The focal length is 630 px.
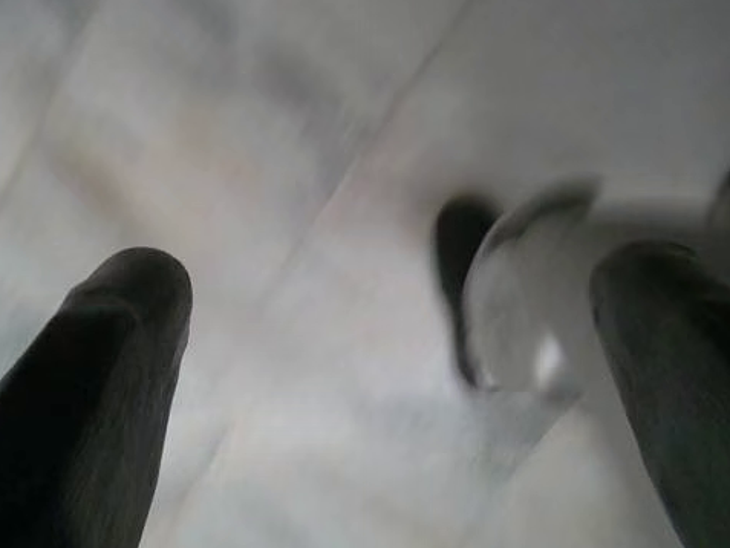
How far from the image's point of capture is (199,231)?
58.0cm

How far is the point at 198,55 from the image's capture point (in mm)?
542

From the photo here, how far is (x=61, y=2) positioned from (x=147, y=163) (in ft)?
0.519

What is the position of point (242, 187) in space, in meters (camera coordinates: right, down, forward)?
(-0.113, -0.080, 0.569)

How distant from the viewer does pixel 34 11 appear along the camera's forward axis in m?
0.537

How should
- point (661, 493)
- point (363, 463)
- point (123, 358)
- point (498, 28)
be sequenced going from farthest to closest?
point (363, 463) → point (498, 28) → point (661, 493) → point (123, 358)

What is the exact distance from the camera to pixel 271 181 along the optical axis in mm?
567

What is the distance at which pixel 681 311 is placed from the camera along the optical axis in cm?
8.0

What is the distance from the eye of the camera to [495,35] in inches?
20.93

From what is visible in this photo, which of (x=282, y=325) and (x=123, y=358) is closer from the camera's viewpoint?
(x=123, y=358)

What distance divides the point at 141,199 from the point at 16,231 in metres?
0.128

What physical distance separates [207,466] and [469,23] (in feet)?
1.605

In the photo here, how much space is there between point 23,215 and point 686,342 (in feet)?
2.043

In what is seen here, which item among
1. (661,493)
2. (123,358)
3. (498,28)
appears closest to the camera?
(123,358)

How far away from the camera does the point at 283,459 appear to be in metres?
0.631

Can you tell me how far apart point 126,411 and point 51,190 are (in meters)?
0.577

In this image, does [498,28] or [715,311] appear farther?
[498,28]

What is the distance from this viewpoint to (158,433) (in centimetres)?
8.7

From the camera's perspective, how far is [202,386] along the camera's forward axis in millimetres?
614

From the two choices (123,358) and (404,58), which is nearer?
(123,358)

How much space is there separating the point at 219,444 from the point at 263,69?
14.39 inches

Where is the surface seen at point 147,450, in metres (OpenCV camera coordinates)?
(-0.028, 0.023, 0.081)

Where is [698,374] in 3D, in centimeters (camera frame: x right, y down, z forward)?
(4.0, 1.2, 7.6)
